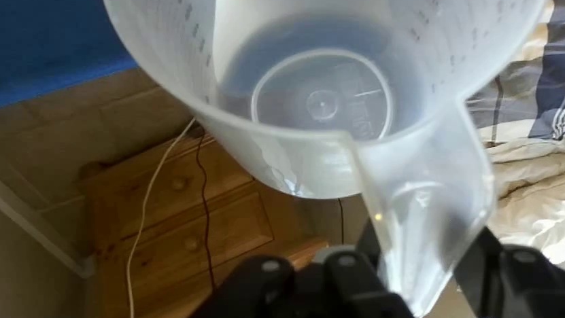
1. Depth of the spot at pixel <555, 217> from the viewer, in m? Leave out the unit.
1.21
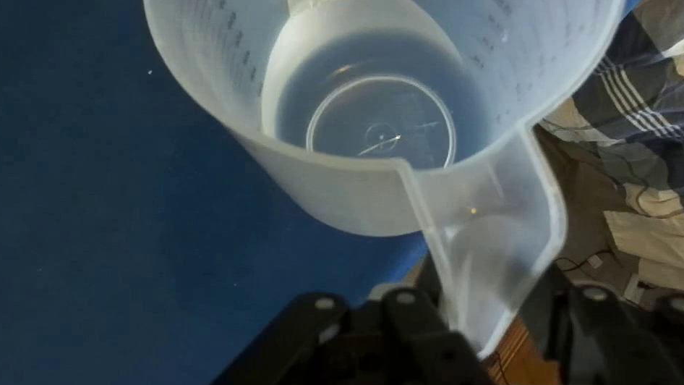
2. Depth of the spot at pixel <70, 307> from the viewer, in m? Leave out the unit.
0.33
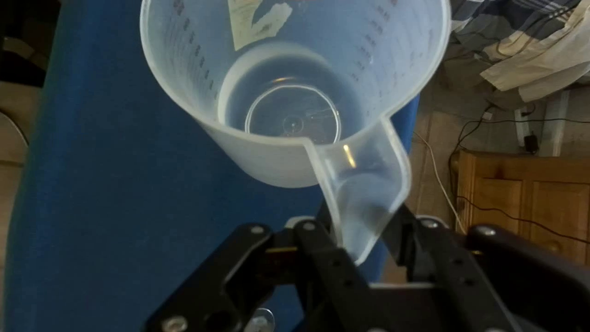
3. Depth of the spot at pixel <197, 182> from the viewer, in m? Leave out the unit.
0.31
